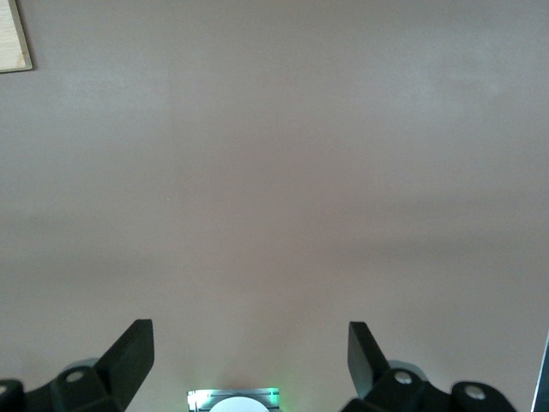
quick q: the surface at <519, 110> under 24 cm from the cam? -> nope
Distance from camera to the surface at <301, 239>: does it exceed 30 cm? -> yep
Estimate the camera's range to the surface at <213, 313>. -> 66.6 cm
distance camera the surface at <321, 63> -> 55.9 cm
how far apart the surface at <381, 126> and the surface at <301, 239> -> 25.2 cm
In this picture, how far from the camera is the surface at <381, 126>? -> 58.7 cm
